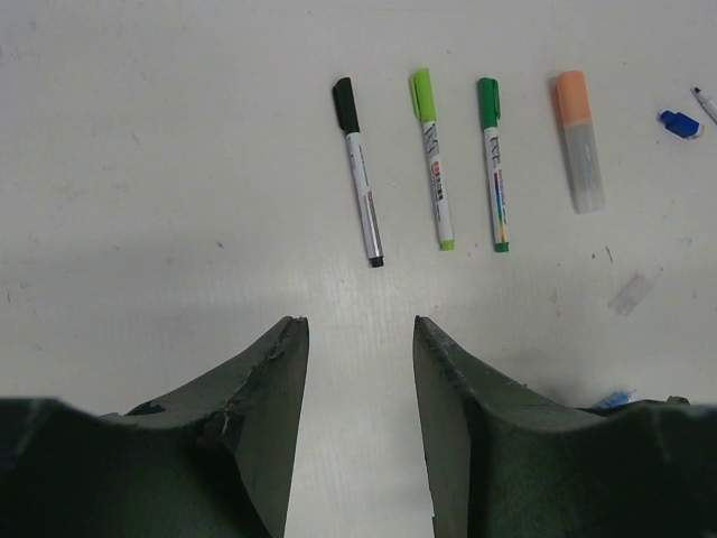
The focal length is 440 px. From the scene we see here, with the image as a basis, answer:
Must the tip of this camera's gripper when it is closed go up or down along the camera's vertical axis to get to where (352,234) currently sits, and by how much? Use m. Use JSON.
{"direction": "up", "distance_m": 0.047}

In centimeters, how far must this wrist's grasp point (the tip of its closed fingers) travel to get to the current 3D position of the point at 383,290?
18.2

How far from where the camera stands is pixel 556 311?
0.363 meters

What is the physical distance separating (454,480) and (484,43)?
1.213 ft

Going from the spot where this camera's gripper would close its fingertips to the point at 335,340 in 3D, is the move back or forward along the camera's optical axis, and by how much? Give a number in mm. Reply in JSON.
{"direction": "forward", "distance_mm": 171}

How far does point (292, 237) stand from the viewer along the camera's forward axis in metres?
0.317

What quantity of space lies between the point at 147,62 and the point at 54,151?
0.086 m

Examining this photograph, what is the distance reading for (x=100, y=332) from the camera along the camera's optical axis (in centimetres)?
28.5

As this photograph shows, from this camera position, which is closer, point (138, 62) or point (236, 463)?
point (236, 463)

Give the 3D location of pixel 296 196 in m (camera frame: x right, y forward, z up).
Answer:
(-0.045, 0.319, 0.056)

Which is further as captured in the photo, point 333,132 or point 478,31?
point 478,31

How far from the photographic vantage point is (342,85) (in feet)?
1.055

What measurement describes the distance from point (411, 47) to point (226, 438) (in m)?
0.352

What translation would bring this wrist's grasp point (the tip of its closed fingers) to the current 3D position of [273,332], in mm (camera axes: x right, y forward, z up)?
(-24, -24, 1)

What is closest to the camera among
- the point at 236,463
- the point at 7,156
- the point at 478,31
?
the point at 236,463

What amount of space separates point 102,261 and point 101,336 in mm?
49

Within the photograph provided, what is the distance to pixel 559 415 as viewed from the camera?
70 millimetres

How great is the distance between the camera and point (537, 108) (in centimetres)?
36.8

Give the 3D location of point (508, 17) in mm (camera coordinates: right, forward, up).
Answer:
(126, 367, 216)

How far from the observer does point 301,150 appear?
0.321 m

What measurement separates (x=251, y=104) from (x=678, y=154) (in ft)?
1.251

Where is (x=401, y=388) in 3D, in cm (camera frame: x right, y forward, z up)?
(3.2, 32.9, -8.6)

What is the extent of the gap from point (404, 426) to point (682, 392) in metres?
0.261

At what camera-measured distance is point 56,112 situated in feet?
0.938

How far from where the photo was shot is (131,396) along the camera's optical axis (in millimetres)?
287

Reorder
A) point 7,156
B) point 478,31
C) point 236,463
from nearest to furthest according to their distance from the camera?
1. point 236,463
2. point 7,156
3. point 478,31

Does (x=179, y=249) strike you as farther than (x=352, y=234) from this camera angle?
No
